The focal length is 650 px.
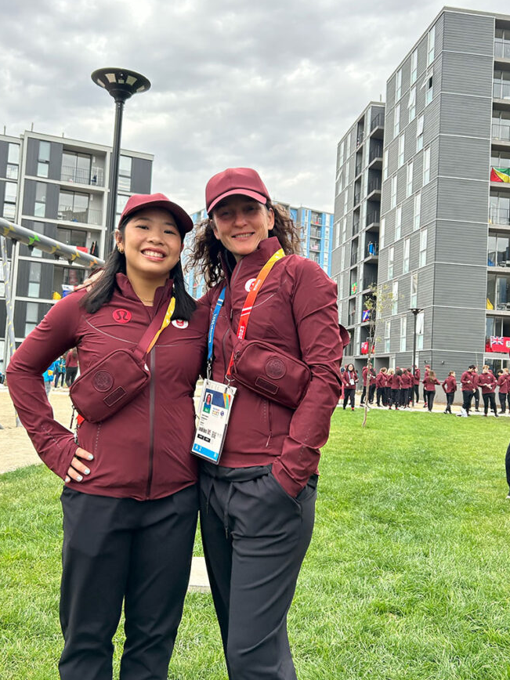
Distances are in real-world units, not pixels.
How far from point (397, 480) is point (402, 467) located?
4.58 ft

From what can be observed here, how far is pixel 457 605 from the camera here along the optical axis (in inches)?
167

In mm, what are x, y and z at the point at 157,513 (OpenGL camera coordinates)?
(-363, -648, -2434)

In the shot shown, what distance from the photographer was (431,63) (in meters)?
44.4

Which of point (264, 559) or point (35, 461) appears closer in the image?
point (264, 559)

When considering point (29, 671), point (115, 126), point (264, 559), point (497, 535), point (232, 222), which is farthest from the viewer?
point (115, 126)

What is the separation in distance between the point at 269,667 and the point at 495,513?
5.90 metres

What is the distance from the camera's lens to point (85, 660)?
2.39 meters

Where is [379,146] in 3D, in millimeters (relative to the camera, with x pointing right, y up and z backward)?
(11165, 17329, -58308)

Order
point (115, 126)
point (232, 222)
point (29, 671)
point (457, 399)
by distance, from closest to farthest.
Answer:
1. point (232, 222)
2. point (29, 671)
3. point (115, 126)
4. point (457, 399)

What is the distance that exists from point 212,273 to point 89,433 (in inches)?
36.4

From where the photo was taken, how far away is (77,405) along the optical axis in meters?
2.43

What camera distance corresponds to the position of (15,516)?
6.03m

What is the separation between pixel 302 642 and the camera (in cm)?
368

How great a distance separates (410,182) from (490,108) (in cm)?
721

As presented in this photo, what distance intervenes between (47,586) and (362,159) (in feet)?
199

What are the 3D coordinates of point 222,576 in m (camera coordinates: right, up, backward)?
(-0.12, -0.88, -2.44)

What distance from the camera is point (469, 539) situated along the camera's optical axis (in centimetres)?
604

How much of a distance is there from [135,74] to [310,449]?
728 centimetres

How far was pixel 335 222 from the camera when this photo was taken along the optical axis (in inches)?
2704

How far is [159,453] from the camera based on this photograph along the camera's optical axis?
243cm

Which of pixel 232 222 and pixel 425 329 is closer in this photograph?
pixel 232 222

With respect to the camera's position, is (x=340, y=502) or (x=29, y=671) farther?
(x=340, y=502)
